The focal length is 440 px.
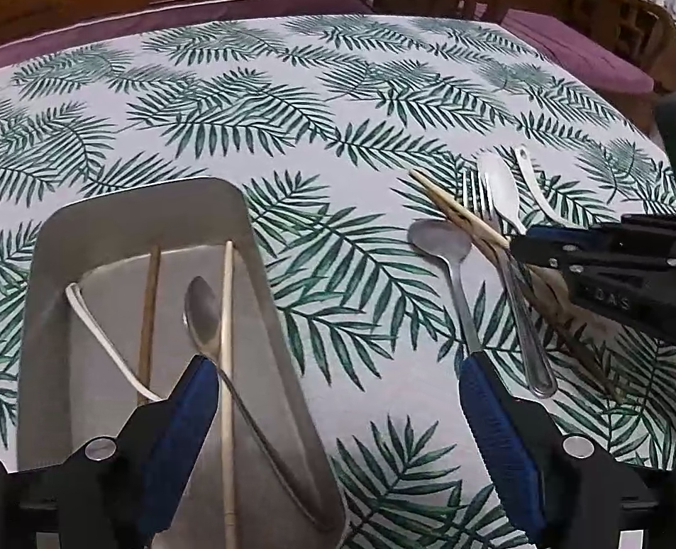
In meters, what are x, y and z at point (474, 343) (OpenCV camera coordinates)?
(0.079, 0.041, 0.243)

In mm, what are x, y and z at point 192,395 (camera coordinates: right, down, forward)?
(-36, 30, 101)

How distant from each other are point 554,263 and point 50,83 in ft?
1.934

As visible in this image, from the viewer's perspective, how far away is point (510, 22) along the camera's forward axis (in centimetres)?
103.5

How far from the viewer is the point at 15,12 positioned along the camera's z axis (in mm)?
839

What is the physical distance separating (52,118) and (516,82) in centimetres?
57.4

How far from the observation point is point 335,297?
0.261 m

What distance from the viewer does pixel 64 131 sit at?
361mm

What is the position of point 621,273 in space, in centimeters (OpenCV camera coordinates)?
(13.7, 0.1, 17.9)

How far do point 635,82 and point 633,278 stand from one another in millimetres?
1155

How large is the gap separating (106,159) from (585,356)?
1.314ft

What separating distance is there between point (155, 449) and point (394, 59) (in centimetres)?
54.3

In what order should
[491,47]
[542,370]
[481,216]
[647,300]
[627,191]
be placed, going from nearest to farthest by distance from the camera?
[647,300]
[542,370]
[481,216]
[627,191]
[491,47]

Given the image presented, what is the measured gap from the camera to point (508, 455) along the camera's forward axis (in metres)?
0.084

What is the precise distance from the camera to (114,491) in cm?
6.8

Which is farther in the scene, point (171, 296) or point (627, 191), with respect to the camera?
point (627, 191)

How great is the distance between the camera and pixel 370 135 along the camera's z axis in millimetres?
379

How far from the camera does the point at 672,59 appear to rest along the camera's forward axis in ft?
3.499

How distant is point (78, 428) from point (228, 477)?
0.084m

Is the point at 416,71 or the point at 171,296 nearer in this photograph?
the point at 171,296

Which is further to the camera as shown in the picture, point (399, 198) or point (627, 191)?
point (627, 191)

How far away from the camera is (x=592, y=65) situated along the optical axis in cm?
89.2

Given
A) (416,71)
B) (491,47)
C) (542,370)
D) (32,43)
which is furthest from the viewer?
(32,43)
